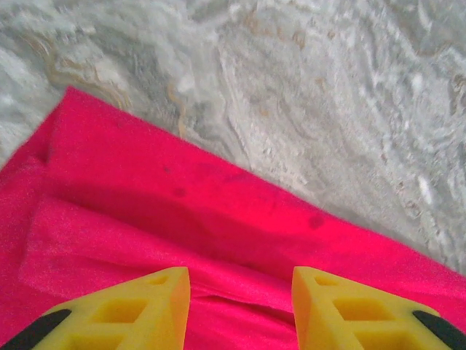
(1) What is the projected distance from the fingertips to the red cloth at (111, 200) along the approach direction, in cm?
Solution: 9.1 cm
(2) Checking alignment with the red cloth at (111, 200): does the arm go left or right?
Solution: left
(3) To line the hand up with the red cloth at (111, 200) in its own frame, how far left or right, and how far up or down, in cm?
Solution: 8.4 cm left, 2.4 cm down
